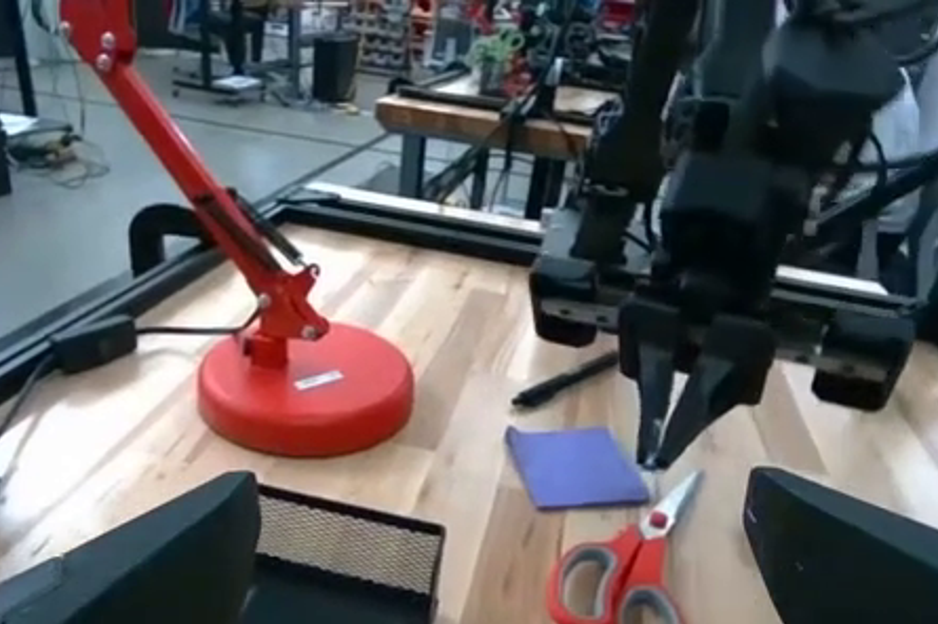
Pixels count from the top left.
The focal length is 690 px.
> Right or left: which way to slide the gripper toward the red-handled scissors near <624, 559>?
right
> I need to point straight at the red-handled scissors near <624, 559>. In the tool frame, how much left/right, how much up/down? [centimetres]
Right 8.3 cm and down 16.3 cm.
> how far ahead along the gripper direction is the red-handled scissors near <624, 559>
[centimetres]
About 22.3 cm.
